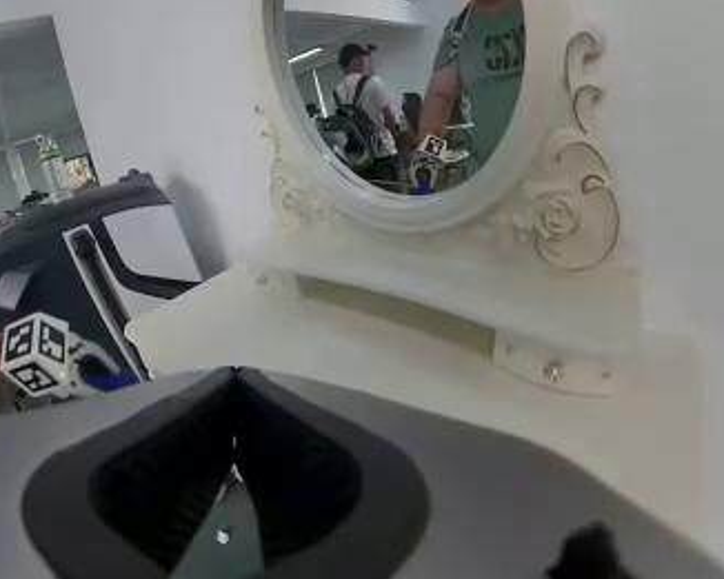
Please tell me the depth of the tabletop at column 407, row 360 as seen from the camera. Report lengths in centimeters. 54.8 cm
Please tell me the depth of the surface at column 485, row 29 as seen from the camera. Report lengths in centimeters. 39.9 cm
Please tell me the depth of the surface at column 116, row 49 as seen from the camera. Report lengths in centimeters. 87.0 cm
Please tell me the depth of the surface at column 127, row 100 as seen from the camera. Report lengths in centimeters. 100.2 cm
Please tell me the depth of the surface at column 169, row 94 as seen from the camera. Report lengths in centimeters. 82.9 cm
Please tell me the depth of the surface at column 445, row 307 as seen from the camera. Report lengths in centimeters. 50.3 cm
